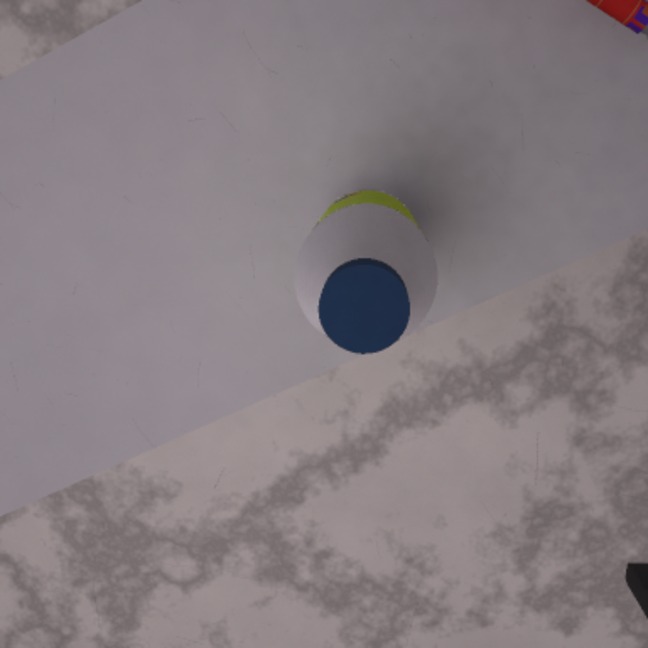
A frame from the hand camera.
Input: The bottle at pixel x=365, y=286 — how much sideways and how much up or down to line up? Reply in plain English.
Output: To point right at the bottle at pixel x=365, y=286, I need to shift 1.2 centimeters right and 2.4 centimeters up.
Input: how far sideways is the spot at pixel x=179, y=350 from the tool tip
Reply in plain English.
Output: I need to move sideways to line up with the spot at pixel x=179, y=350, and the move is 10.0 centimeters left.
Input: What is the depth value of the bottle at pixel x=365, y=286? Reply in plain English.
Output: The camera's distance to the bottle at pixel x=365, y=286 comes out to 21.2 centimeters.
